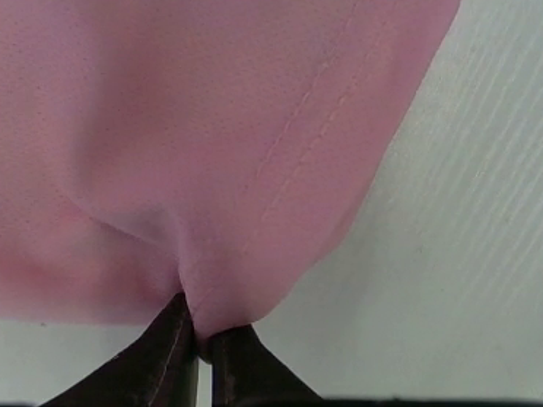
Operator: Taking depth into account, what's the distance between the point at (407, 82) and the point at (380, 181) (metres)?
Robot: Approx. 0.025 metres
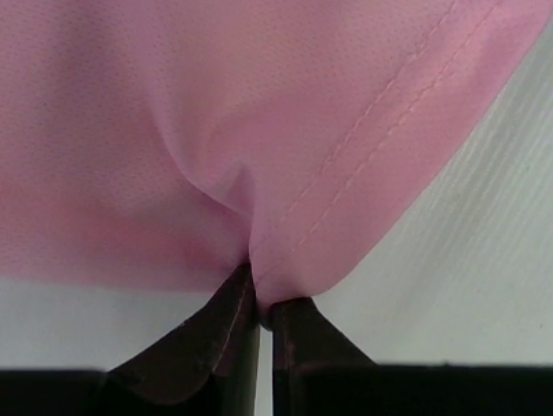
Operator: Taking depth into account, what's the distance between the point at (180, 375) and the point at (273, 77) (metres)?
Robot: Approx. 0.081 metres
